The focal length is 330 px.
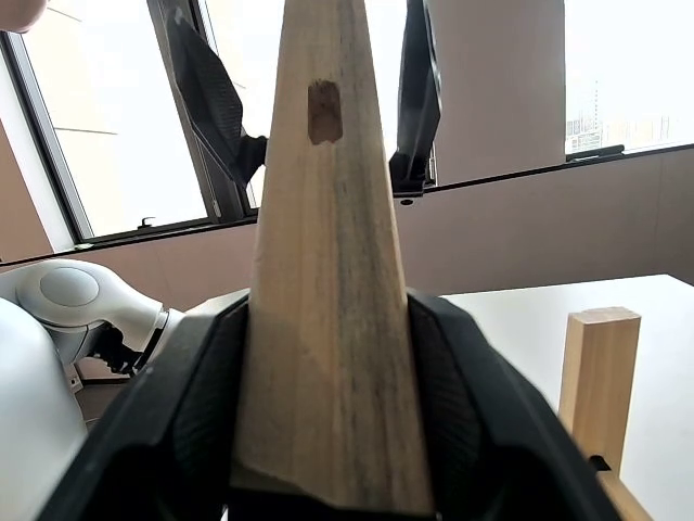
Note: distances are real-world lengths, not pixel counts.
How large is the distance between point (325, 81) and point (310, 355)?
89mm

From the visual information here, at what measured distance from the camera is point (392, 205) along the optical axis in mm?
95

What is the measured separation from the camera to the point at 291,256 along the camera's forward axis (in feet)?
0.289

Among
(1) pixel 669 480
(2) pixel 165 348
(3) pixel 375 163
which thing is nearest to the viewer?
(2) pixel 165 348

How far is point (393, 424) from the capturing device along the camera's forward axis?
0.071 metres

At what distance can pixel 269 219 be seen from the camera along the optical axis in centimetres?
9.5

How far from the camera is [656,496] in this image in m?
0.317

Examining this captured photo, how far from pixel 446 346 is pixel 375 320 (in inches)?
0.75

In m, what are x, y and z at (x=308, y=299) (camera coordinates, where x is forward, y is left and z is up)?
(0.082, 0.007, -0.005)

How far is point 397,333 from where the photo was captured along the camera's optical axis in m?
0.079

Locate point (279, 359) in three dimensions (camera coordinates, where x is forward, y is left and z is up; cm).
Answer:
(7.8, 1.4, -1.9)

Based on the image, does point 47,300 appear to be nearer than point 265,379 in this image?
No

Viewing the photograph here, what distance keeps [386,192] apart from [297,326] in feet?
0.153

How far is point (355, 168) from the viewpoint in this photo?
9.7 cm

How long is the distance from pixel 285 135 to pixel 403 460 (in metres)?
0.095

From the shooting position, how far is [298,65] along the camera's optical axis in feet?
0.368

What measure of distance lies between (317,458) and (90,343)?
40.1 cm

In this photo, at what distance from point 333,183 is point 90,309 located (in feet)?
1.205

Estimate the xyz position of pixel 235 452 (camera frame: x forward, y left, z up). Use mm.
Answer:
(72, 22, -38)

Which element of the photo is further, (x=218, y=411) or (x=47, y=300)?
(x=47, y=300)

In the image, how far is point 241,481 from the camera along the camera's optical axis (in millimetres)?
70

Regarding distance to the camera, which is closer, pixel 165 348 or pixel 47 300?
pixel 165 348

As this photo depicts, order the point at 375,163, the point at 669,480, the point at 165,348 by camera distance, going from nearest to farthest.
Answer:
the point at 165,348, the point at 375,163, the point at 669,480
